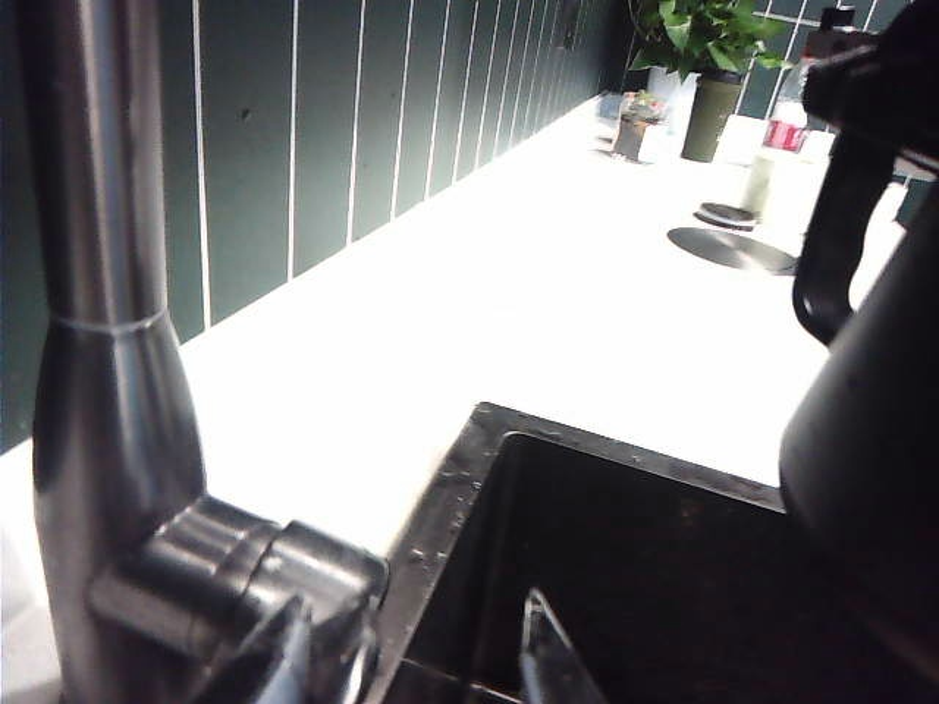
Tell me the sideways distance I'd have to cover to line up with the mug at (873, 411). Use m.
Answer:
right 0.084 m
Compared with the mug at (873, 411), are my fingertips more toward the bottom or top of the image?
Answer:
bottom
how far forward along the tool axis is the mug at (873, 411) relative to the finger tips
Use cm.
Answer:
4.3 cm
